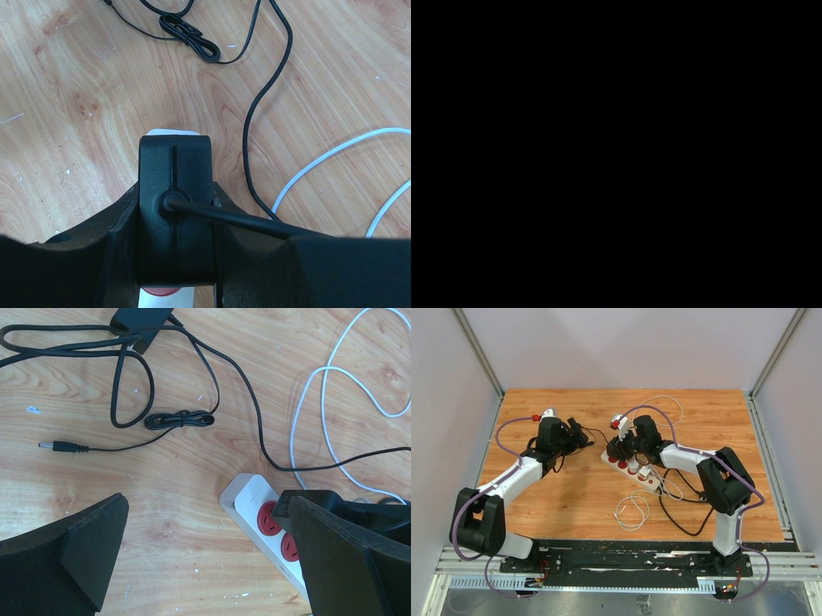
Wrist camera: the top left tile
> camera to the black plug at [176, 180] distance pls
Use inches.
4.3in
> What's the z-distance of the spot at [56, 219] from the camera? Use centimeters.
21.1cm
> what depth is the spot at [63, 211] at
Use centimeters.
21.2cm
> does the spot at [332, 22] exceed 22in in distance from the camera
no
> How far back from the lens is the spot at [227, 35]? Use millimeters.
244mm
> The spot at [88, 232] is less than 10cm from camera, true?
yes
